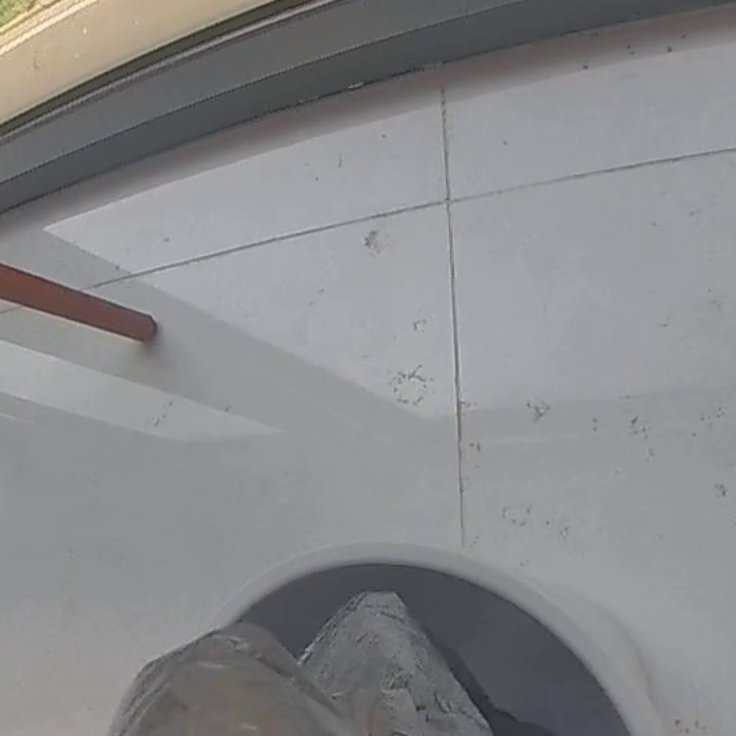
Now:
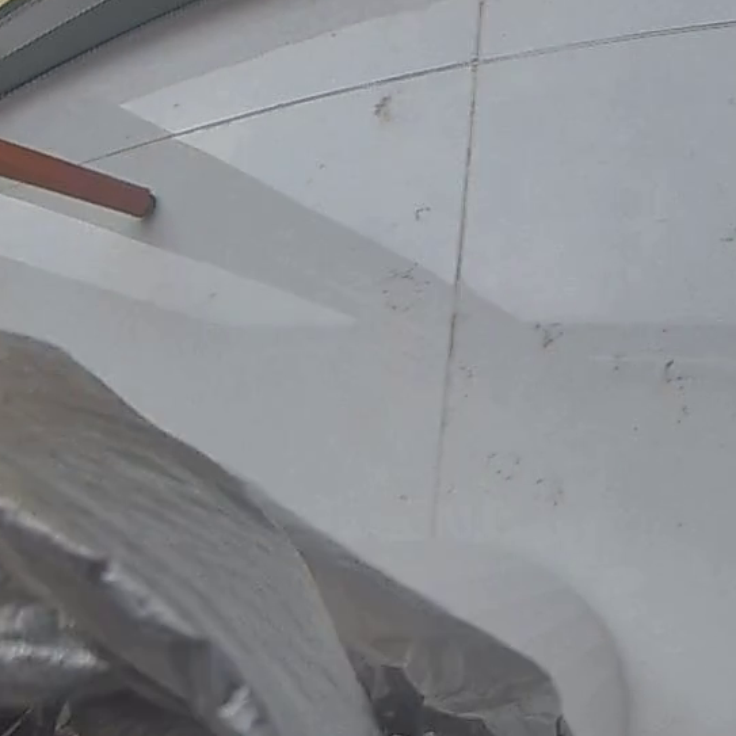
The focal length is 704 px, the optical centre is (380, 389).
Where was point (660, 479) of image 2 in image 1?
[641, 504]
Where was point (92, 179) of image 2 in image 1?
[94, 305]
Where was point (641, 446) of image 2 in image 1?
[623, 483]
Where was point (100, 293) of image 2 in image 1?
[107, 411]
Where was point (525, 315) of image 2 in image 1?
[518, 396]
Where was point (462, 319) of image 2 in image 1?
[467, 405]
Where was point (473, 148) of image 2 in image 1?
[457, 270]
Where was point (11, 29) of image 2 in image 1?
out of view
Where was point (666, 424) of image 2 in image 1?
[639, 464]
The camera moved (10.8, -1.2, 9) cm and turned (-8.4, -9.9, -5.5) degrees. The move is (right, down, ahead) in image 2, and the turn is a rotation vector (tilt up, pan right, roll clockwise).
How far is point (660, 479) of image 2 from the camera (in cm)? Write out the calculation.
Match in image 1: (641, 504)
Lens distortion: too large to triangulate
Depth ≈ 34.1 cm
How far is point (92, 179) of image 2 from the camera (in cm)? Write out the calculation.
Match in image 1: (94, 305)
Lens distortion: too large to triangulate
Depth ≈ 54.1 cm
